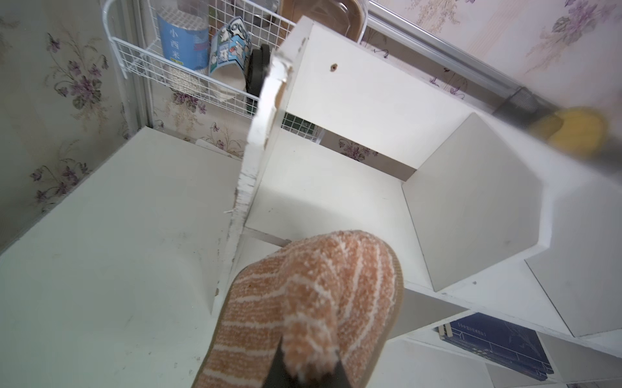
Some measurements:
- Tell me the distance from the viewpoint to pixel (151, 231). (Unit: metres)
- 0.386 m
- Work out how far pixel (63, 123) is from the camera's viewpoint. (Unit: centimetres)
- 37.9 cm
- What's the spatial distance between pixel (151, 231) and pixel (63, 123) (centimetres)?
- 23.3 cm
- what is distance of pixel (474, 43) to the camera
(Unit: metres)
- 0.417 m
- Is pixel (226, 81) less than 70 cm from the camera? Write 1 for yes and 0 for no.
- 1
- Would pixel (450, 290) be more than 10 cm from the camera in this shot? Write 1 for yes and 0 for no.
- 1
